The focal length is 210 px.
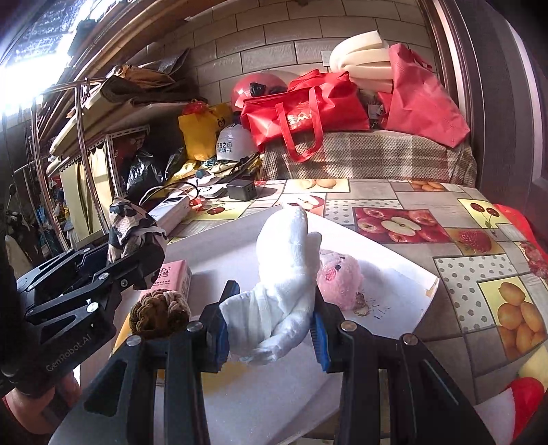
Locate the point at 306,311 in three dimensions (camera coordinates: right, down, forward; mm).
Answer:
(15, 35, 87)

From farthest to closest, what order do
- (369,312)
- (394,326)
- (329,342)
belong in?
(369,312)
(394,326)
(329,342)

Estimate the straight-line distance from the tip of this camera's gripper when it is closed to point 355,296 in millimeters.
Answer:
90

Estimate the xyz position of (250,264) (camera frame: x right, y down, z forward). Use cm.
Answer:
(-2.7, 4.1, 26.3)

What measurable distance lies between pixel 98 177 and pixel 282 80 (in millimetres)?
1021

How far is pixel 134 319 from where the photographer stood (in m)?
0.135

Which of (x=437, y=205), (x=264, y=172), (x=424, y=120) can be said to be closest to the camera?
(x=437, y=205)

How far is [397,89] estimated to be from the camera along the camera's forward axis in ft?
1.388

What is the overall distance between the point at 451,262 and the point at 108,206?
1.285 metres

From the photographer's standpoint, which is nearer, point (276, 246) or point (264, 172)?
point (276, 246)

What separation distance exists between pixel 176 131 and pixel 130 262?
1.087m

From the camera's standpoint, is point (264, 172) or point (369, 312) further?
point (264, 172)

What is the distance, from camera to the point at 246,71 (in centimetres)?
81.0

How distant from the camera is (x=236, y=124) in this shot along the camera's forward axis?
2.516 ft

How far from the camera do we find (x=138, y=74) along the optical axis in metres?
0.560

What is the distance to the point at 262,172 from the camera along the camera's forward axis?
70.3 centimetres

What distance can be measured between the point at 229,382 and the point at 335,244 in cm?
18.8

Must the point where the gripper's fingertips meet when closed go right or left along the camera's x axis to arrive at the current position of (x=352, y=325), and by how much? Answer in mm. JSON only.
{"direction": "right", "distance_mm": 32}

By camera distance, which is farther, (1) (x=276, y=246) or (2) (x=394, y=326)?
(2) (x=394, y=326)

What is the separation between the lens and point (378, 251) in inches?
7.60

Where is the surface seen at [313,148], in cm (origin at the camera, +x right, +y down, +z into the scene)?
(11.8, -23.8, 55.8)

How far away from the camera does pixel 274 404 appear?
11.2cm

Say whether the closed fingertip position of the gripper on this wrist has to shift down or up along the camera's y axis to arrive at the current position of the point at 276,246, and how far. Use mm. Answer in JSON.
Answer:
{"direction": "up", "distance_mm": 29}

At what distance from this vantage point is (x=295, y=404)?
0.110 m

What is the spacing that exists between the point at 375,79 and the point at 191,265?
2.513ft

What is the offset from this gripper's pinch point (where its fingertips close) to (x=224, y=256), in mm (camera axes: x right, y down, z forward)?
(-66, -3, 157)

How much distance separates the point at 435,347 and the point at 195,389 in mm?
189
